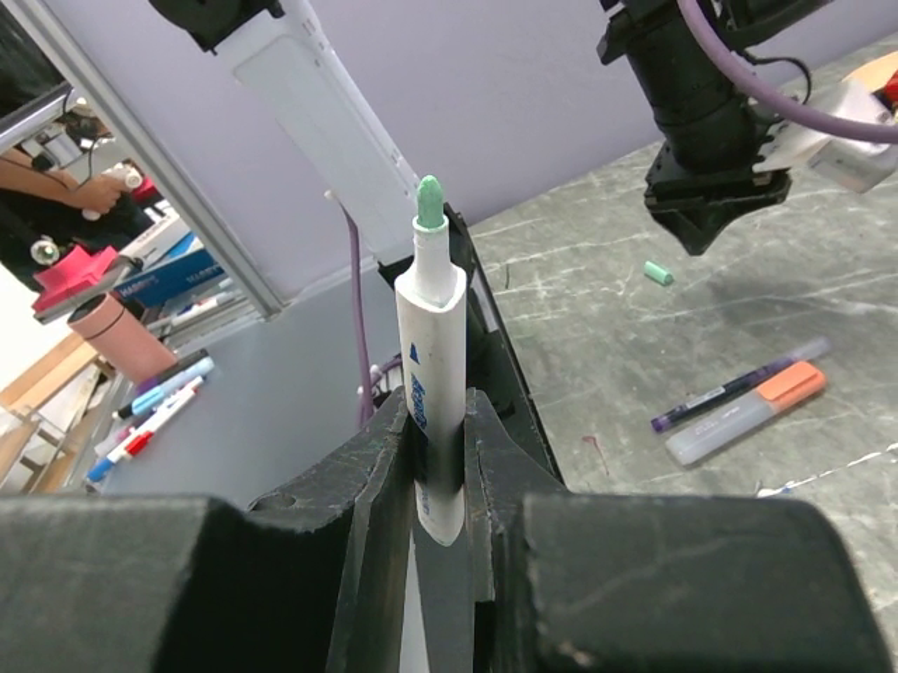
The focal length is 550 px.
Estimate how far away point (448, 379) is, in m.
0.108
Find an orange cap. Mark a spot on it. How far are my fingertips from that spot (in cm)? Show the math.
Where the fingertips would meet: at (439, 402), depth ≈ 14.9 cm
Orange cap: at (803, 379), depth ≈ 38.0 cm
Ahead = object depth - fingertip depth = 38.0 - 14.9 = 23.1 cm
Right of the fingertips ≈ 24.4 cm
Down from the fingertips ≈ 1.3 cm
Straight-line distance = √(ahead² + right² + down²) = √(23.1² + 24.4² + 1.3²) = 33.6 cm
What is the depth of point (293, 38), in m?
0.348
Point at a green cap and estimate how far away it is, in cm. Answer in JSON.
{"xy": [428, 189], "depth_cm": 8.7}
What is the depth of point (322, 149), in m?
0.397
